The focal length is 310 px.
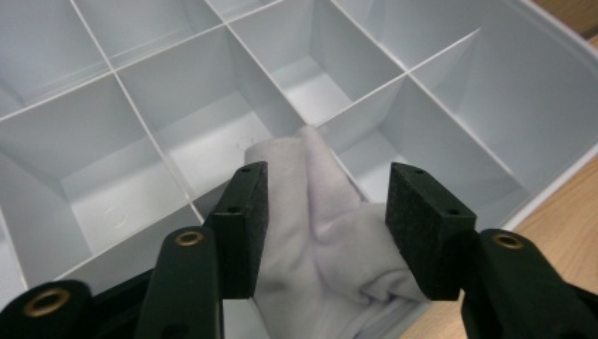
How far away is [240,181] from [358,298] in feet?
0.202

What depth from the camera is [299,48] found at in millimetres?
214

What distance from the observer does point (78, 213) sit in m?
0.170

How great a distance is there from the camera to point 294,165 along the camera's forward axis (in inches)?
4.31

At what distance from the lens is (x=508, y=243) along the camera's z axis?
0.064 meters

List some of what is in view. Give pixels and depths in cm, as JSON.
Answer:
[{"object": "white compartment tray", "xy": [212, 133], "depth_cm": 19.5}, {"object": "pale grey cloth", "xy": [320, 281], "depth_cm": 11.4}]

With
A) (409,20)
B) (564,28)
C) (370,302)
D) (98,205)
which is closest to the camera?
(370,302)

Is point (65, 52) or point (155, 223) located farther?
point (65, 52)

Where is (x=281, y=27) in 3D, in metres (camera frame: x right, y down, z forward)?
(-0.012, -0.089, 0.188)

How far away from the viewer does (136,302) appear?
6.3 centimetres

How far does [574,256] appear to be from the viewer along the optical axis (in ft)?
0.599

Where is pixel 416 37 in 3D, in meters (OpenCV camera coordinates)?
(0.080, -0.092, 0.209)

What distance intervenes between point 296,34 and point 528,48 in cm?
13.1

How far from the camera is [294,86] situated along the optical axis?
0.704 ft

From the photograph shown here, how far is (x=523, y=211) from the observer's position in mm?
104

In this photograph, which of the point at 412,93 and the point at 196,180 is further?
the point at 196,180

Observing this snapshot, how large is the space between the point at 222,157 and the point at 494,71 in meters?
0.170

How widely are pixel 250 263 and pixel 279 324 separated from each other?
0.159 feet
